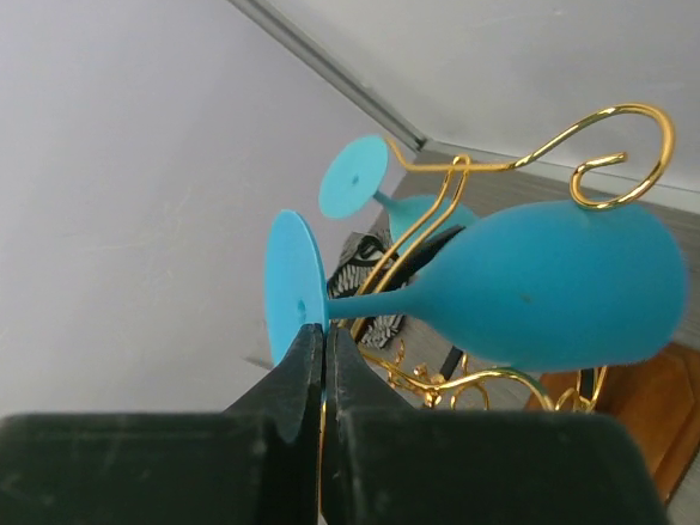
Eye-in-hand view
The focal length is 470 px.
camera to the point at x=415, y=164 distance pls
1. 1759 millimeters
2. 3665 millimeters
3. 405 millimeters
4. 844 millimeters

4

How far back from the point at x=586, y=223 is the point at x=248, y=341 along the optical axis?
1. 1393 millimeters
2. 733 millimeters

2

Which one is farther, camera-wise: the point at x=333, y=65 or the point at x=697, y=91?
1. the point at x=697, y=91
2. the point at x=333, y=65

2

